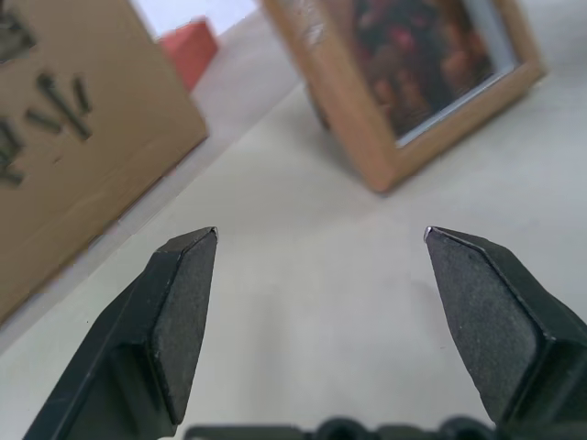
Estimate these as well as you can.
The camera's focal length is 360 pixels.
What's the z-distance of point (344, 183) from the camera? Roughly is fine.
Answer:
about 19 centimeters
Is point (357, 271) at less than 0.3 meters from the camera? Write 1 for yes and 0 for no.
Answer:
1
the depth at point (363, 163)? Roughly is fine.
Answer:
about 17 centimeters
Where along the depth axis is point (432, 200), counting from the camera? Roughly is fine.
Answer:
about 15 centimeters
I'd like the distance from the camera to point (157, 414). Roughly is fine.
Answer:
about 7 centimeters
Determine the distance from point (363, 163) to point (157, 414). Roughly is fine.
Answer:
about 13 centimeters
